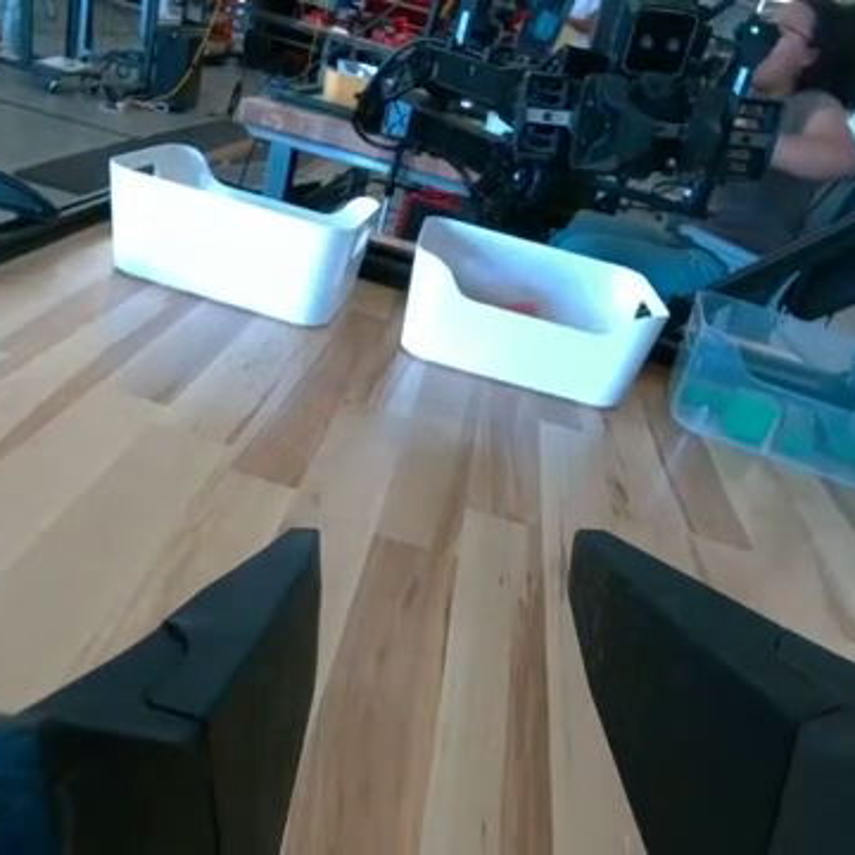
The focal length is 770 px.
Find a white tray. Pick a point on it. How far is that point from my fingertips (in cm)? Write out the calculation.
Where the fingertips would meet: pixel (461, 568), depth ≈ 11.0 cm
White tray: pixel (571, 352), depth ≈ 55.7 cm
Forward = object depth − fingertip depth = 55.7 − 11.0 = 44.7 cm
Right of the fingertips ≈ 12.1 cm
Down from the fingertips ≈ -7.8 cm
Distance = √(forward² + right² + down²) = √(44.7² + 12.1² + (-7.8)²) = 47.0 cm
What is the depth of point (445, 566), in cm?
37.4
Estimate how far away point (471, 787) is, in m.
0.268
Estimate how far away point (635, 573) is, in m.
0.089
